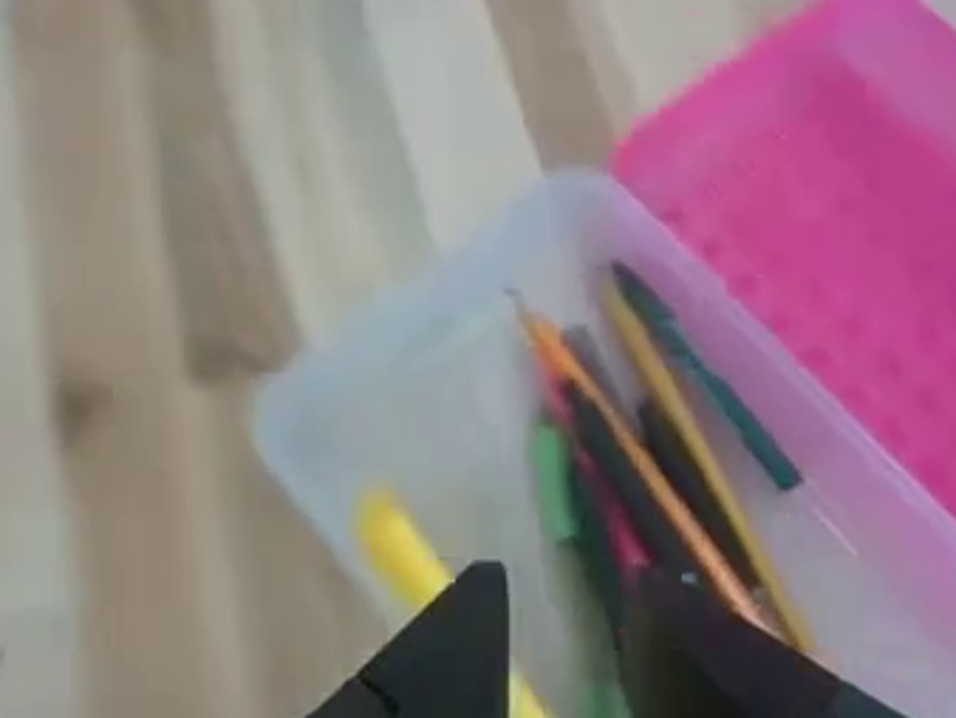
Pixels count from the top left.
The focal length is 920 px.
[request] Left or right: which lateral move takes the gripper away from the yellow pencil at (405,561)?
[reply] Right.
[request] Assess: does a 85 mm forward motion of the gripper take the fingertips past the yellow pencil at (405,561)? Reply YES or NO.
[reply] NO.
